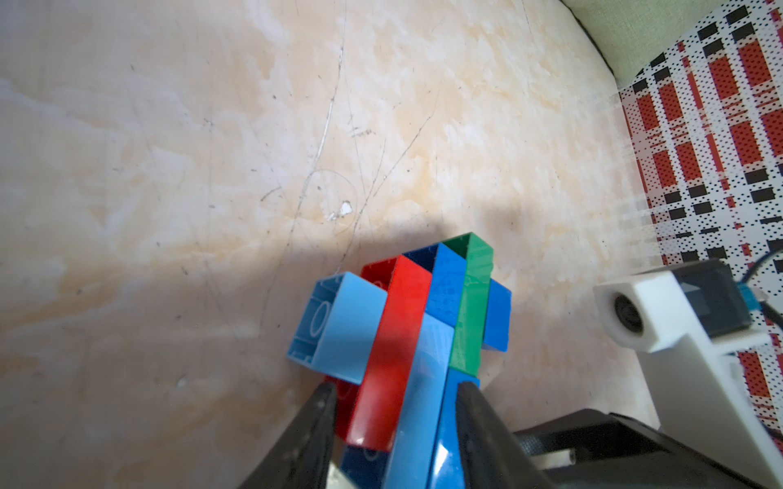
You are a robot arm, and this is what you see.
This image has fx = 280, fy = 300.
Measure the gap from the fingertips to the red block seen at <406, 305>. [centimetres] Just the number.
3.0
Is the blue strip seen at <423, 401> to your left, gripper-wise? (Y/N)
N
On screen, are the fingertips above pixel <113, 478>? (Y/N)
Y
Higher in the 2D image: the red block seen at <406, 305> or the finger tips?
the red block seen at <406, 305>
